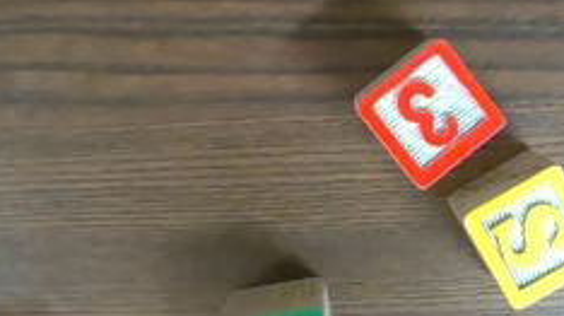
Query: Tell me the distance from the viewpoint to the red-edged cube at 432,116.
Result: About 21.1cm.
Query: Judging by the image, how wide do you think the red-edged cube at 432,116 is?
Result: Best guess: 3.0cm.
